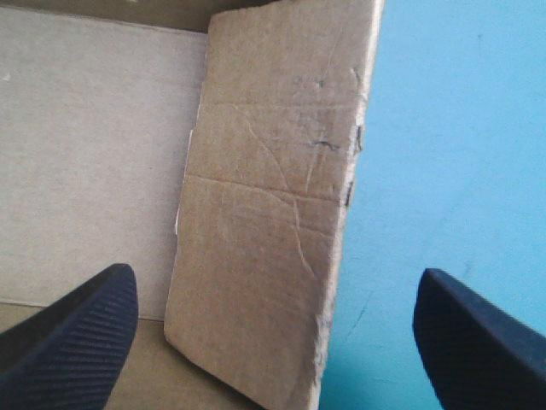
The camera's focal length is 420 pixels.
more distant of the point at (251, 95) / the point at (509, 87) ... point at (509, 87)
direct distance the point at (258, 260)–the point at (212, 152) (inches) ... 2.5
more distant: the point at (212, 152) or the point at (258, 260) ... point at (212, 152)
